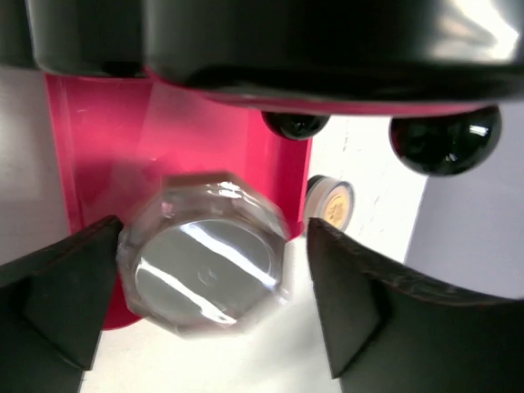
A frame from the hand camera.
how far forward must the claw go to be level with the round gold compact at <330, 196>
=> 11.6 centimetres.
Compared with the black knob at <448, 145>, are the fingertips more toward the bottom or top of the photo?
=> Bottom.
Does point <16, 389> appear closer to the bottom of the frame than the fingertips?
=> Yes.
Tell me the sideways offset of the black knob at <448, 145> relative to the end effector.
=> Right: 6.9 centimetres.
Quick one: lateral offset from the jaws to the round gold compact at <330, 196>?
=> Right: 9.9 centimetres.
